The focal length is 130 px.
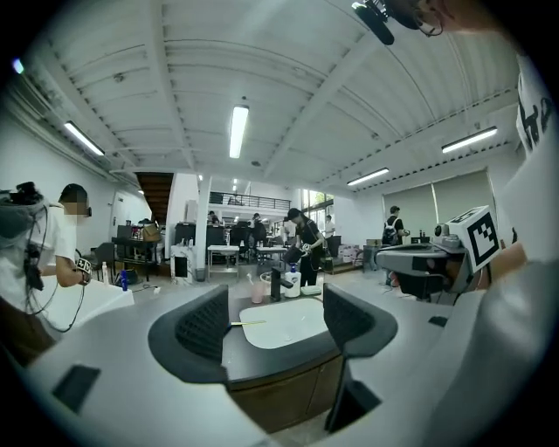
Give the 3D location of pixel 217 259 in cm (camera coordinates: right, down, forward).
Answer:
(-181.3, 112.0, 359.5)

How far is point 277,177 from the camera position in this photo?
4.110 metres

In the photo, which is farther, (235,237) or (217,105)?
(235,237)

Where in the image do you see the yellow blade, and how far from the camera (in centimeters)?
[248, 323], 47.9 centimeters

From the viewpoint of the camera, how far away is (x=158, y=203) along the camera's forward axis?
3818 mm

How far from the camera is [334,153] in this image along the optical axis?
2.785 m

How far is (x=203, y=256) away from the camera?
3.087m

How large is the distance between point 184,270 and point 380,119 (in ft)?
16.070

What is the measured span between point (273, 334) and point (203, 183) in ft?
12.295

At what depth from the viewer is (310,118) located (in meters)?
1.662

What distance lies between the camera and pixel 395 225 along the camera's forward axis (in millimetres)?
2688

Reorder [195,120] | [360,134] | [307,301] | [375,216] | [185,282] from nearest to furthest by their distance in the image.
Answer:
1. [307,301]
2. [195,120]
3. [360,134]
4. [185,282]
5. [375,216]

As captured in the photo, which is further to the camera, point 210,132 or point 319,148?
point 319,148

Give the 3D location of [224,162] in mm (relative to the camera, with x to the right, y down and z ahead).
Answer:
(-1476, -1609, 3298)

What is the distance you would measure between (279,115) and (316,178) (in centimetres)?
273.4

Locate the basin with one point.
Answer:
(284, 322)

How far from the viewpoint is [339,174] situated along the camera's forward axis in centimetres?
371.1

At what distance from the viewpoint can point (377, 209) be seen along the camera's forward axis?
4.448m

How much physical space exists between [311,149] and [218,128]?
1.985 metres
